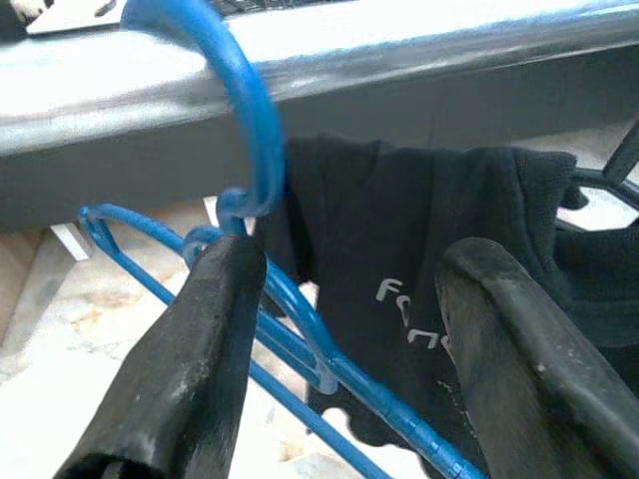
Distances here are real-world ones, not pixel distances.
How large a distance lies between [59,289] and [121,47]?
1.17 meters

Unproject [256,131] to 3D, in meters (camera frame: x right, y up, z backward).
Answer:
(-0.014, 0.024, -0.091)

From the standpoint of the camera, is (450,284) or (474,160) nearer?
(450,284)

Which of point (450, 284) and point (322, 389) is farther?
point (322, 389)

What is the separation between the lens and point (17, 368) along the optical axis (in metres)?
0.91

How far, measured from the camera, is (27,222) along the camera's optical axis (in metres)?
0.88

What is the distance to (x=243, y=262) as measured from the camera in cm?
8.2

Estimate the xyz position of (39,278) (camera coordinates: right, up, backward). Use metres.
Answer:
(-0.757, -0.114, -1.076)

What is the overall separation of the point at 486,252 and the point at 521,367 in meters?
0.03

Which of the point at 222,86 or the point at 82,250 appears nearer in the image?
the point at 222,86

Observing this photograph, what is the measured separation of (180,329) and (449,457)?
122 millimetres

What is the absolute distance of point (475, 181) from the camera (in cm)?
17.2

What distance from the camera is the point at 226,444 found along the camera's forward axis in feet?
0.21

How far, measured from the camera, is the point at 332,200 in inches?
10.04

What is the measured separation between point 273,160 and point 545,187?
0.375ft

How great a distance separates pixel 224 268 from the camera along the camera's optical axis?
0.08m

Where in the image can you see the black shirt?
(429, 259)

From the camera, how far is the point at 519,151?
16.0 cm
